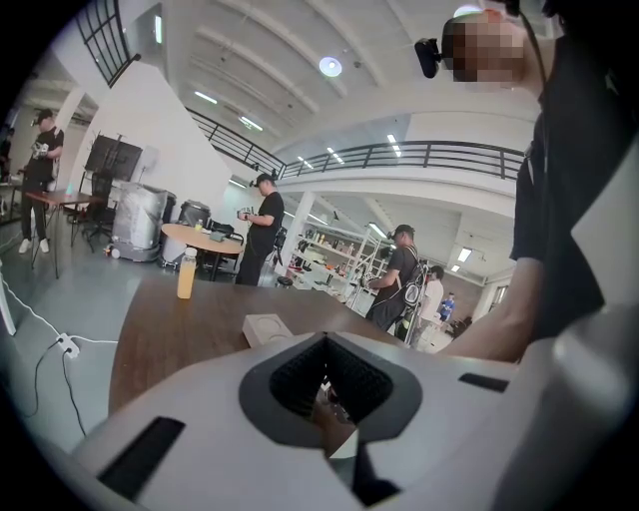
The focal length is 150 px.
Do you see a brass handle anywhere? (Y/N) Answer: N
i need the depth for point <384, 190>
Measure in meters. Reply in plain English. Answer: Somewhere near 2.24 m.
